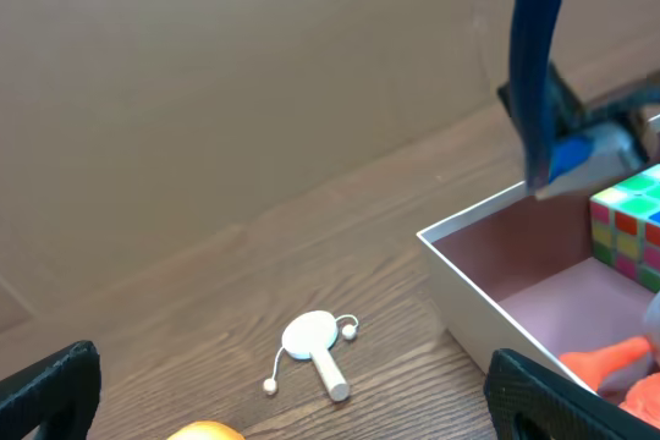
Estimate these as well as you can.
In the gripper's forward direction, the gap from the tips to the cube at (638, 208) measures 15.8 cm.
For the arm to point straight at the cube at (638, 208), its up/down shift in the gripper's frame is 3.0 cm down.
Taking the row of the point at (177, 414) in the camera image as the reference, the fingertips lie above it.
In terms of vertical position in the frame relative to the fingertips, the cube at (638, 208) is further up.
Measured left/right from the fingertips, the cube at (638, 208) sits 21.8 cm right.
